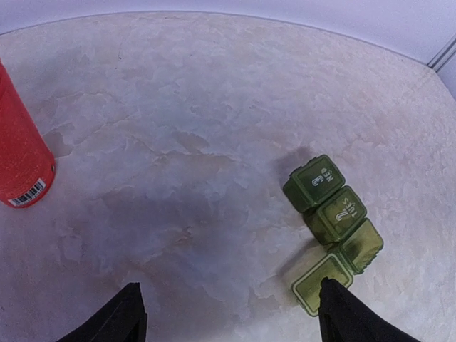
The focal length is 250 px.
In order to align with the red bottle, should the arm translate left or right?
That's left.
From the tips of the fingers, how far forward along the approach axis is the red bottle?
About 1.6 inches along the axis.
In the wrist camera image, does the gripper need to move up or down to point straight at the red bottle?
Nudge it up.
